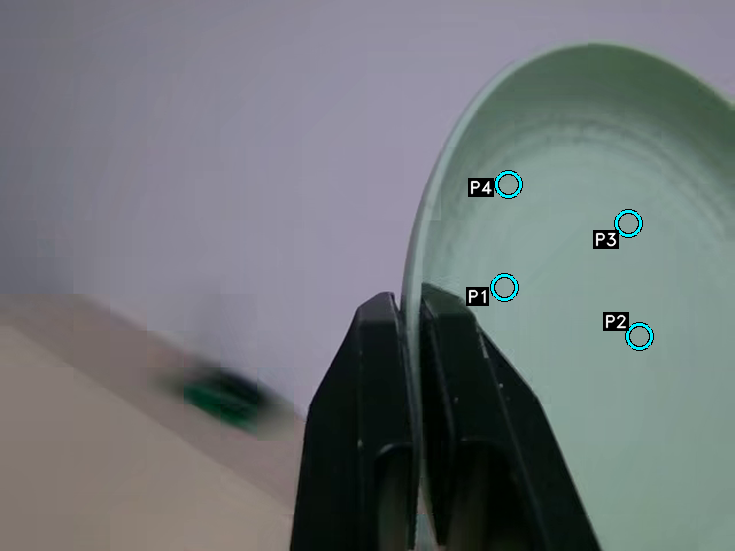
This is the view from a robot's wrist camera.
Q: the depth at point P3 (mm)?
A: 146 millimetres.
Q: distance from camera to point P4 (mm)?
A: 127 millimetres.
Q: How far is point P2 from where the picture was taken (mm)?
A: 138 millimetres.
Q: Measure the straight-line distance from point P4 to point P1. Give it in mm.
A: 30 millimetres.
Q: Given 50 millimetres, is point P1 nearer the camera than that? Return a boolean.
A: False
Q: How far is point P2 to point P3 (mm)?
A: 37 millimetres.
